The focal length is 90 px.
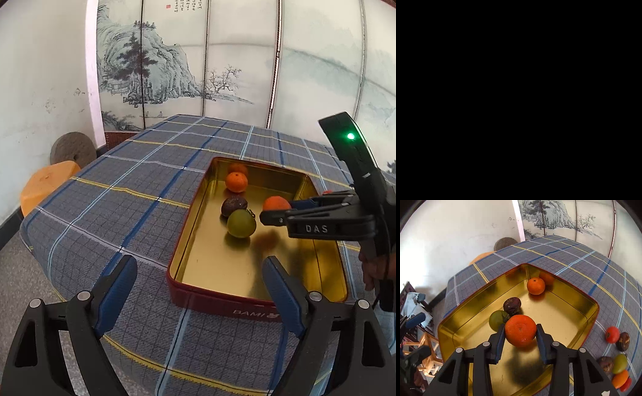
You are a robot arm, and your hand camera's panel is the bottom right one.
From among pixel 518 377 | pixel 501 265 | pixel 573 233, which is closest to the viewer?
pixel 518 377

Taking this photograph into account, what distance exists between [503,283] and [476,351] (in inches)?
5.98

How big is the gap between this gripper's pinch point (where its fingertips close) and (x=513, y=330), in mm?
29

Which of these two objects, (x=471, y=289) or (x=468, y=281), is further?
(x=468, y=281)

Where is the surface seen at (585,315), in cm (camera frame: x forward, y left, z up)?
(14.0, -11.8, -2.4)

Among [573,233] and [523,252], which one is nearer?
[523,252]

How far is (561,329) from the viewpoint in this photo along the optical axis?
14.2 cm

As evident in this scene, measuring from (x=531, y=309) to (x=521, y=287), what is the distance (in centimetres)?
6.2

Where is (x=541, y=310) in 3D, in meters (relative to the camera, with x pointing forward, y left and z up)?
(0.171, -0.039, -0.015)

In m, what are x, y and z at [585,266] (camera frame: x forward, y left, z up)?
(0.240, -0.222, 0.122)

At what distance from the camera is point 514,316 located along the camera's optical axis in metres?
0.113

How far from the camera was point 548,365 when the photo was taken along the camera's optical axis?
0.363ft

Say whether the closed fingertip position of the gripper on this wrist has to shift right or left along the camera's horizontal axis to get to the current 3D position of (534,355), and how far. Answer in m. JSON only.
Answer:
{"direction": "right", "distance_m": 0.021}

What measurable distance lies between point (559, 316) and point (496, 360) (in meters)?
0.132

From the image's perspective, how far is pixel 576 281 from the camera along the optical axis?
20.3 cm

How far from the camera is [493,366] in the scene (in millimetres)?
120

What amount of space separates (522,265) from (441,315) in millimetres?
1559

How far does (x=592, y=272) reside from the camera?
217 millimetres

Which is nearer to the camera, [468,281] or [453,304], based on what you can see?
[453,304]

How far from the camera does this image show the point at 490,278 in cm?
26.5

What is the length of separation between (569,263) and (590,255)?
172 mm

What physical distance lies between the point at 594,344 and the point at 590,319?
5.0 cm

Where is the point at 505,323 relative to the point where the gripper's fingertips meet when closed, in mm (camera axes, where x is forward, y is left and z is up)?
(9, 24, 4)

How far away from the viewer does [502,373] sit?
11.2 centimetres

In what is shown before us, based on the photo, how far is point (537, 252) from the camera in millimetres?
330

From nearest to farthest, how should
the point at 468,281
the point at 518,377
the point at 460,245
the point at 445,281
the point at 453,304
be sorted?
the point at 518,377 < the point at 453,304 < the point at 468,281 < the point at 460,245 < the point at 445,281

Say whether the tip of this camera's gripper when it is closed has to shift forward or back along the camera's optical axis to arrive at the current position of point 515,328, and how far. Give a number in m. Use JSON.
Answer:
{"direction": "back", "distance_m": 0.027}
